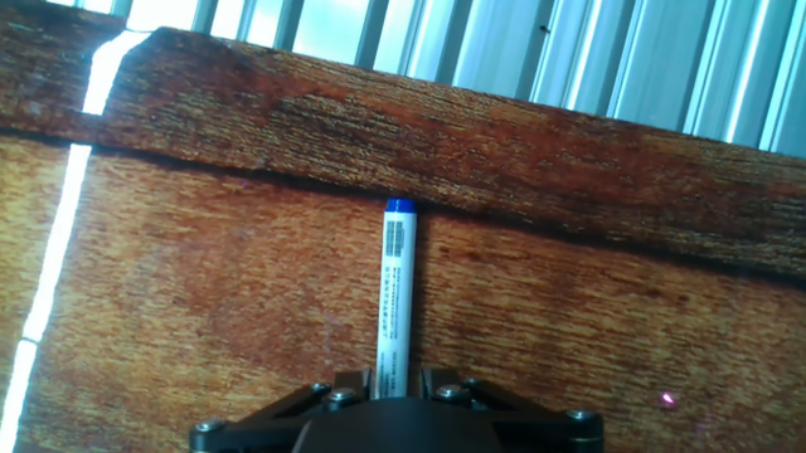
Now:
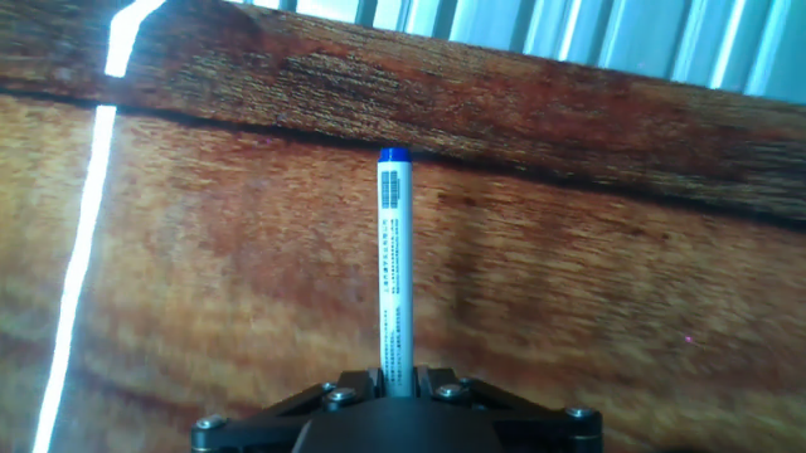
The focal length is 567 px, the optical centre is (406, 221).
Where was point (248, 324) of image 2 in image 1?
[225, 392]
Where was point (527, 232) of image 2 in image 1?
[535, 291]
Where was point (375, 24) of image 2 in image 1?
[376, 67]
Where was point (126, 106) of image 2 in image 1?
[101, 145]
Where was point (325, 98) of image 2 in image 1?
[320, 142]
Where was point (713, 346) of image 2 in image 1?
[737, 420]
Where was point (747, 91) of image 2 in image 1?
[761, 146]
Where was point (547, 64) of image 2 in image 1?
[555, 113]
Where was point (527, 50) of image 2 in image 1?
[533, 99]
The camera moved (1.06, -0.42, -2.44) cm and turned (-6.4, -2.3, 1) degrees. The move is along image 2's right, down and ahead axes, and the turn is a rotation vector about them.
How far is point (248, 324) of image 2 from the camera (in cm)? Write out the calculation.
In image 1: (225, 392)
Lens distortion: small
Without the rotation = (225, 392) rotated by (6.4, 2.3, -1) degrees = (257, 326)
Shift in x = 257 - 248 = 9 px, too small to triangulate
Depth ≈ 31.1 cm
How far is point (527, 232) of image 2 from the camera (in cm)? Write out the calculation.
In image 1: (535, 291)
Lens distortion: small
Without the rotation = (535, 291) rotated by (6.4, 2.3, -1) degrees = (559, 225)
Shift in x = 559 - 527 = 32 px
Pixels from centre = 559 - 406 = 153 px
Depth = (focal length * move right - pixels from centre * move ahead) / shift = (567 * 1.06 - 153 * (-2.44)) / 32 = (601.02 - (-373.32)) / 32 = 974.34 / 32 = 30.4 cm
